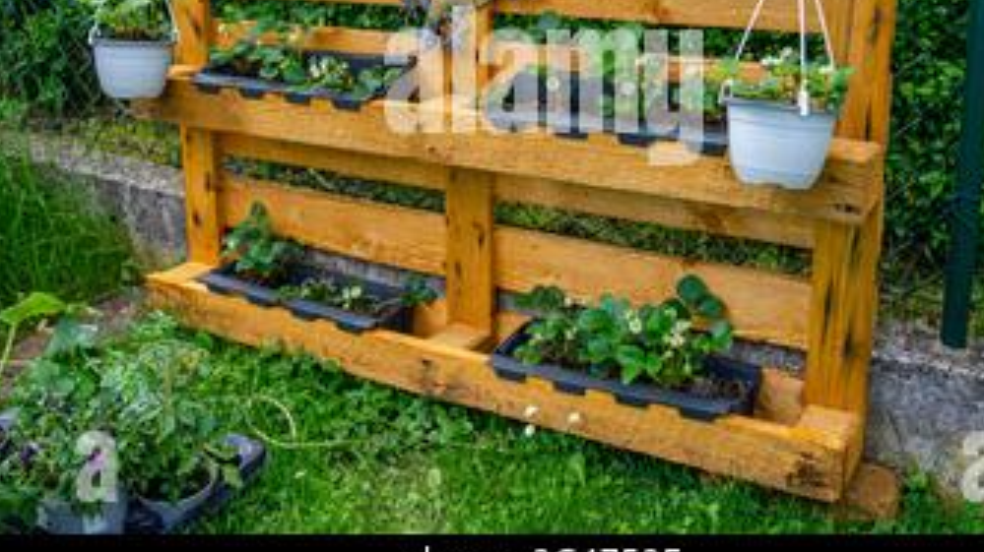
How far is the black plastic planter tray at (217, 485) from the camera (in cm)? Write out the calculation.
Edges: (127, 532), (265, 443)
True span ~ 31.6 cm
Span in the image = sqrt((265 - 127)**2 + (532 - 443)**2) = 164 px
Focal length ~ 1050 px
Depth = focal length * true span / span in the image = 1050 * 31.6 / 164 = 202.3 cm
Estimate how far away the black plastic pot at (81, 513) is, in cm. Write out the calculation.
Edges: (37, 513), (127, 513)
True span ~ 16.4 cm
Span in the image = 127 - 37 = 90 px
Depth = focal length * true span / span in the image = 1050 * 16.4 / 90 = 191.3 cm
